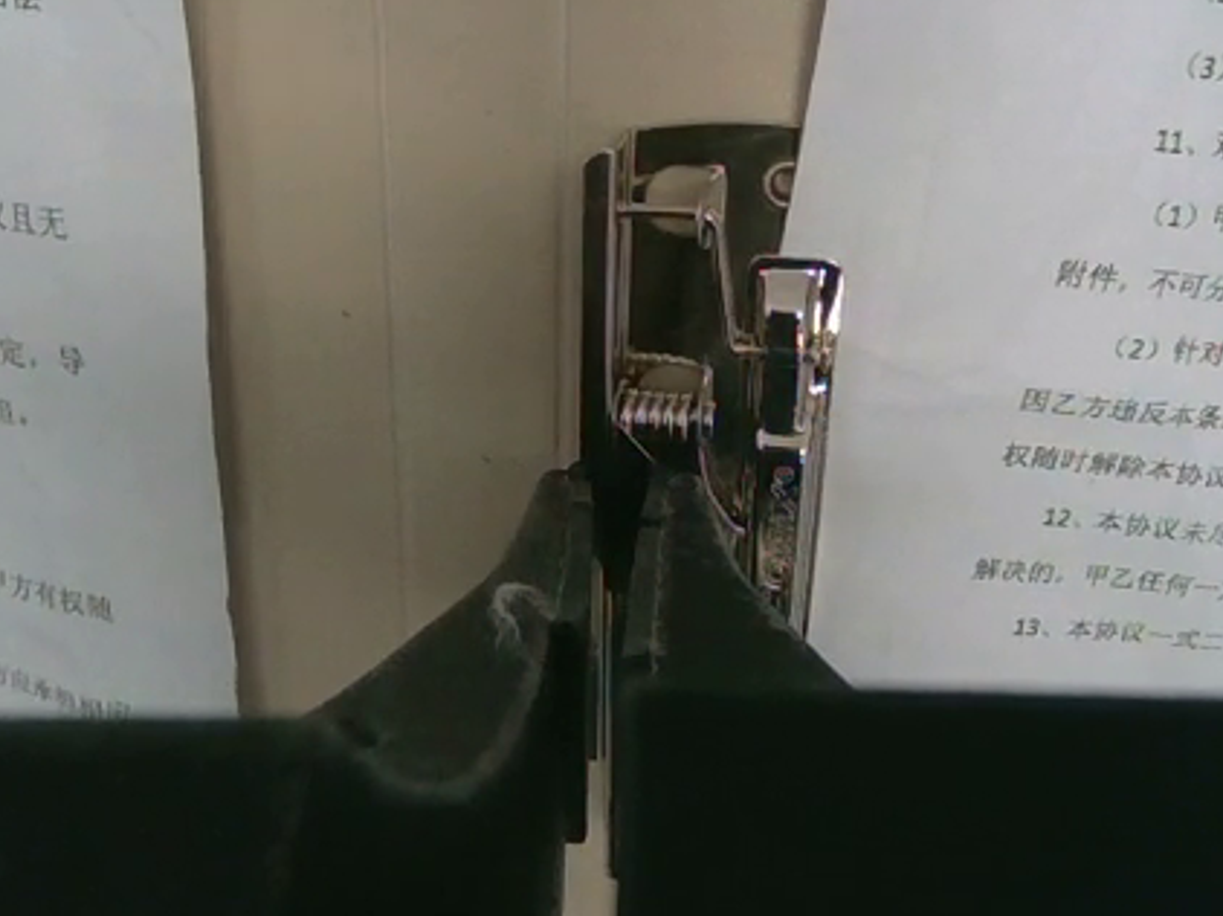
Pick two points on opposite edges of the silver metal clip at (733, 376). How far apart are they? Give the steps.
Physical size ≈ 3.0 cm
Edges: (583, 376), (830, 376)
Apparent size = 830 − 583 = 247 px
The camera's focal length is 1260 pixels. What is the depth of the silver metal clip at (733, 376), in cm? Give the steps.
Depth = focal length × physical size ÷ apparent size = 1260 × 3.0 ÷ 247 = 15.3 cm
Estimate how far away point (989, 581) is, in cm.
18.0
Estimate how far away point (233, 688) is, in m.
0.204
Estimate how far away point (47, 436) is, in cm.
19.1
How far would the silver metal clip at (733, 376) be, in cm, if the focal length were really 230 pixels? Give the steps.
Depth = focal length × physical size ÷ apparent size = 230 × 3.0 ÷ 247 = 2.8 cm
